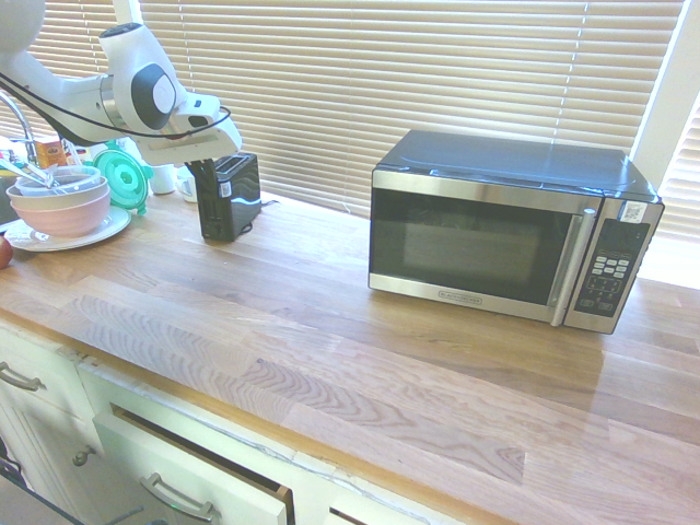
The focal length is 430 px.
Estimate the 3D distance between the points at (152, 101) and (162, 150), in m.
0.20
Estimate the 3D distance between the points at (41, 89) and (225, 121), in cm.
27.7
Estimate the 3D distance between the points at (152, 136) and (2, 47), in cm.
33.5
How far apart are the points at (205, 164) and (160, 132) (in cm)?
11.1
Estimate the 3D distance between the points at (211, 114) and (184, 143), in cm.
10.1
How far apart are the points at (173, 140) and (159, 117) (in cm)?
16.3
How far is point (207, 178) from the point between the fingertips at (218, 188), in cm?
4.2
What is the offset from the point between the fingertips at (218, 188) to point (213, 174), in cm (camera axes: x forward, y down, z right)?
-4.6, -2.1, 0.5
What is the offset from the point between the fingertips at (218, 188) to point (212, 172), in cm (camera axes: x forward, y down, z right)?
-5.2, -2.4, 0.5
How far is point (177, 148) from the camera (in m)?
0.82
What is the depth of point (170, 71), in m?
0.71
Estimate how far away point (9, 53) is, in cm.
48.0
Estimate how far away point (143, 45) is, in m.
0.66
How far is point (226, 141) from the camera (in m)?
0.81
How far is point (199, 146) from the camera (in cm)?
82.0
